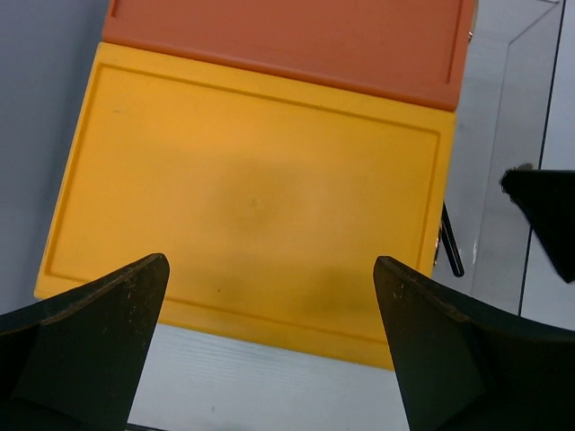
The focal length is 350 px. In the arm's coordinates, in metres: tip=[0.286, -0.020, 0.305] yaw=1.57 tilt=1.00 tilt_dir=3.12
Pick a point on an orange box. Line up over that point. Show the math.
Orange box: at (393, 49)
Where the gripper would land: (272, 261)
Gap right in the image ~ 0.077 m
Gap up in the image ~ 0.134 m
Image right, in the arm's axes = (cos(yaw), sin(yaw)) = (cos(1.57), sin(1.57)) = (0.001, 1.000)
Image up, in the arm's axes = (-sin(yaw), cos(yaw)) = (-1.000, 0.001)
Move = gap right * image right + gap up * image up = 0.077 * (0.001, 1.000) + 0.134 * (-1.000, 0.001) = (-0.134, 0.077) m
New position = tip + move = (0.286, -0.020) + (-0.134, 0.077) = (0.152, 0.057) m
Length of the move = sqrt((-0.134)**2 + 0.077**2) = 0.155 m
Lined up before moving (within 0.02 m)? 0.155 >= 0.02, so no
